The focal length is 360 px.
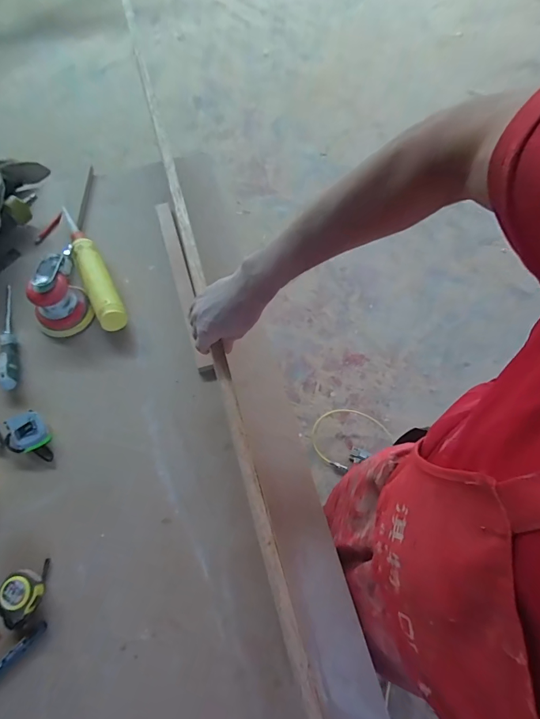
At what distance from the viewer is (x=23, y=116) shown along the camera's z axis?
211.8 cm

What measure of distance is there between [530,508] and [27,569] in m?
0.60

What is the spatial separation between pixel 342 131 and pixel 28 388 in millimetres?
2374

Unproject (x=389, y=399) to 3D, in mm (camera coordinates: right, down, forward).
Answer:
(471, 182, 1490)

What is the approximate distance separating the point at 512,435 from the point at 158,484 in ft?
1.64

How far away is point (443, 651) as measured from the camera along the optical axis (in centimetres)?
25.4

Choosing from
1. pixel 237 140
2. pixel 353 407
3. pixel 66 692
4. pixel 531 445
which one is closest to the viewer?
pixel 531 445

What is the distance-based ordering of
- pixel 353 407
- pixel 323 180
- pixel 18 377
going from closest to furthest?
pixel 18 377
pixel 353 407
pixel 323 180

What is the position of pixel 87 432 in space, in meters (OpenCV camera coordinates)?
(-0.324, 0.132, 0.586)

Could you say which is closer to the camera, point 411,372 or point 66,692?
point 66,692

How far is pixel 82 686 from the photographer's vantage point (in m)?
0.39

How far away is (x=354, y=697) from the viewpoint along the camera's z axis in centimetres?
43.4

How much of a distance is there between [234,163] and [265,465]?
2069mm

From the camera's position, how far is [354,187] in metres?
0.37

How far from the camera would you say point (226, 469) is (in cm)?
56.9

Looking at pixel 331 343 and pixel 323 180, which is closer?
pixel 331 343

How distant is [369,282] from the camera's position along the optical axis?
1.74 meters

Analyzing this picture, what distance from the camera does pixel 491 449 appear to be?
0.717 ft

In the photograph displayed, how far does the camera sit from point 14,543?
47.1cm

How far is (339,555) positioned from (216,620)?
20.9 cm

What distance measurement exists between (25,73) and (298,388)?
91.40 inches

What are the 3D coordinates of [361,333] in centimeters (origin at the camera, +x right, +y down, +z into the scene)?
(38.8, -9.2, 166.1)
